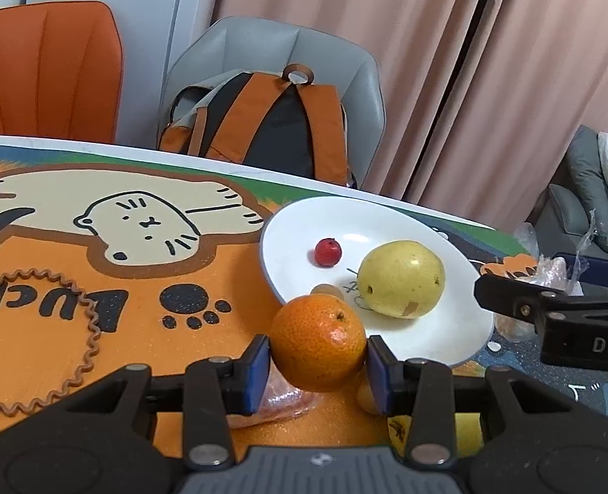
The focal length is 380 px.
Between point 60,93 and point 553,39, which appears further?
point 553,39

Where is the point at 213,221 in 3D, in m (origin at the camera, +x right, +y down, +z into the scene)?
(-0.088, -0.025, 0.359)

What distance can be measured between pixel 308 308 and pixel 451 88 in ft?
5.224

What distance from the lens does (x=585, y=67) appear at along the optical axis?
4.336 feet

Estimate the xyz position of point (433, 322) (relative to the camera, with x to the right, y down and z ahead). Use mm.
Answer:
(112, 66, 311)

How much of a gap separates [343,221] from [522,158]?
1706mm

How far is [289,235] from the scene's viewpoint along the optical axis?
32.2cm

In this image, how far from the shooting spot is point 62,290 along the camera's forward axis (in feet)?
0.796

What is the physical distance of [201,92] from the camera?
0.693m

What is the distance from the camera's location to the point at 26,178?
0.331 m

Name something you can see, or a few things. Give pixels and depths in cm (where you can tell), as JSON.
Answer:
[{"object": "small brownish fruit", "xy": [327, 290]}, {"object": "white plate", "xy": [293, 240], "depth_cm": 32.3}, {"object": "wavy brown cord", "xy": [19, 347]}, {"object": "yellow pear", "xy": [401, 279], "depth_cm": 27.0}, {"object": "orange cat mat", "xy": [43, 271], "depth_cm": 24.3}, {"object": "small red fruit", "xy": [327, 252], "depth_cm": 32.7}]

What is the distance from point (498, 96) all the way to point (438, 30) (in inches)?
16.58

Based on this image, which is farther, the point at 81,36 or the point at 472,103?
the point at 472,103

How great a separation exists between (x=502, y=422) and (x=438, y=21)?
1.551 meters

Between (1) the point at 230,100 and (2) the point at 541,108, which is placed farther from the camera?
(2) the point at 541,108

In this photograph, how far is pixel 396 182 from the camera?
1671 millimetres

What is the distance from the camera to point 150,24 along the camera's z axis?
31.74 inches

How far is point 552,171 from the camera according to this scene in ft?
5.644
